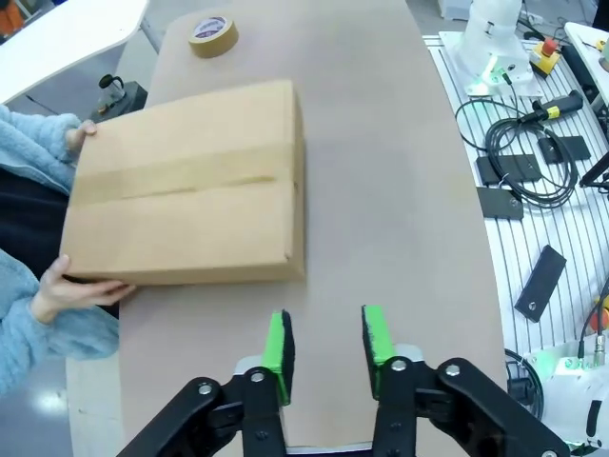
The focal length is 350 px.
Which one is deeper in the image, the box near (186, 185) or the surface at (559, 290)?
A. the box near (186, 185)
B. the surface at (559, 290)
B. the surface at (559, 290)
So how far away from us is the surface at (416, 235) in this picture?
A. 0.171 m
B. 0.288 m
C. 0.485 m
C. 0.485 m
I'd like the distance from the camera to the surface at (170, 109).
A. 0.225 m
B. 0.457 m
B. 0.457 m
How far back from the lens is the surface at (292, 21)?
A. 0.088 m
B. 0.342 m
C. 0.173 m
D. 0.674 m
D. 0.674 m
